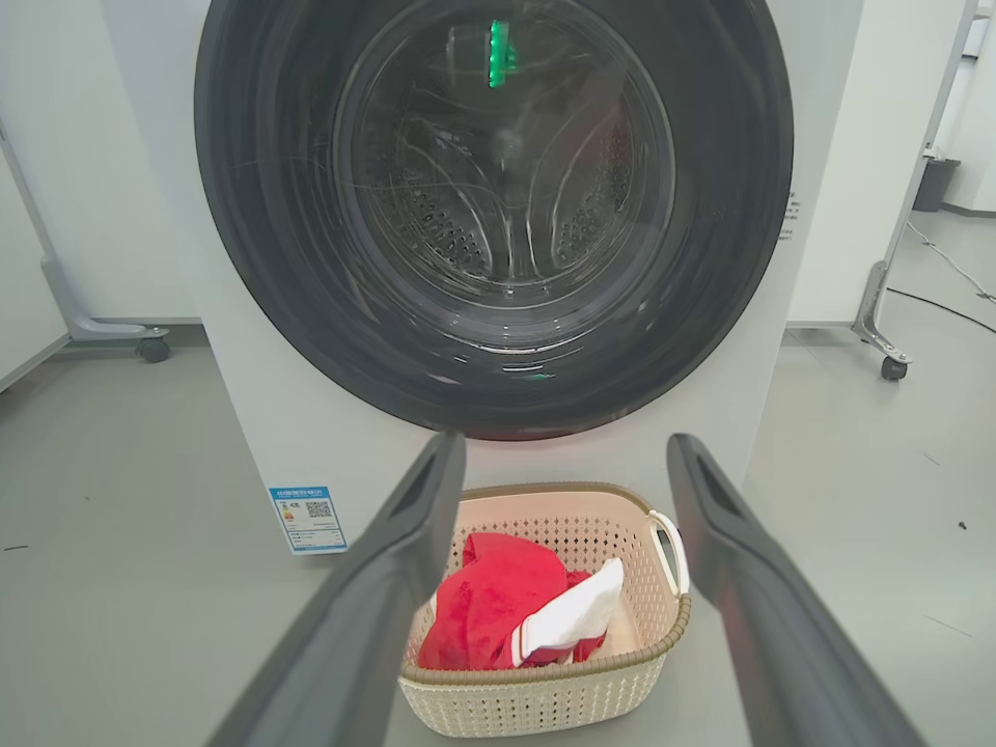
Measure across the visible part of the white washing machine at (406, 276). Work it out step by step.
Physical size ≈ 54.6 cm
Opposite edges: (186, 276), (794, 276)
Size in pixels = 794 − 186 = 608 px
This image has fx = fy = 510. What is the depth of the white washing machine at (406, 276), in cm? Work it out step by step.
Distance from the camera = focal length × physical size ÷ size in pixels = 510 × 54.6 ÷ 608 = 45.8 cm
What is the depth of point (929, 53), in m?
0.895
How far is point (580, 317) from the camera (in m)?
0.498
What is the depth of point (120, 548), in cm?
62.1
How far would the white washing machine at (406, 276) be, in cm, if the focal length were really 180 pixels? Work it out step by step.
Distance from the camera = focal length × physical size ÷ size in pixels = 180 × 54.6 ÷ 608 = 16.2 cm
